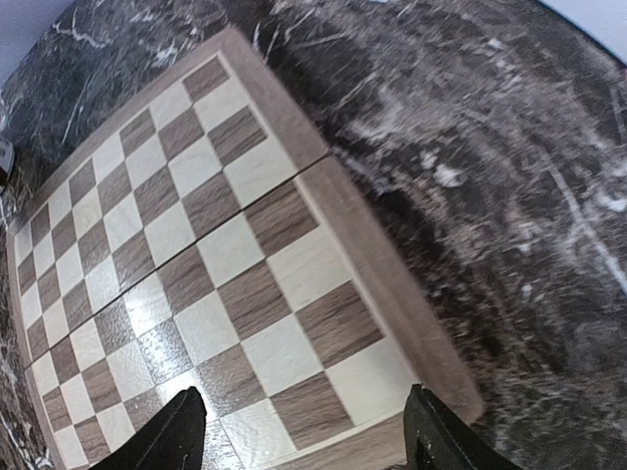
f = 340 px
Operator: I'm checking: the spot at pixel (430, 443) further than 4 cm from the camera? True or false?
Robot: true
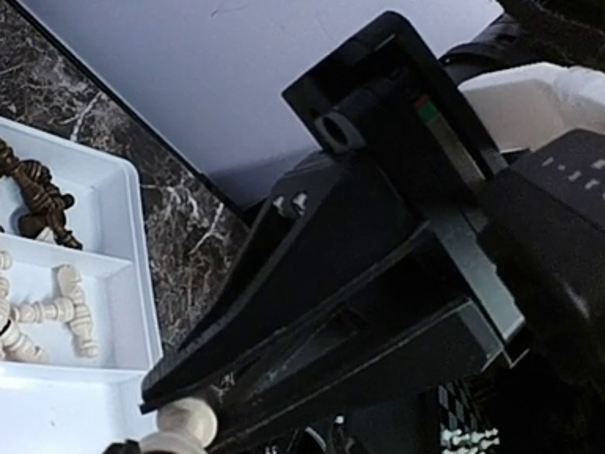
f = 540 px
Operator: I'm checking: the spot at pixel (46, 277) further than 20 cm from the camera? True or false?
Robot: true
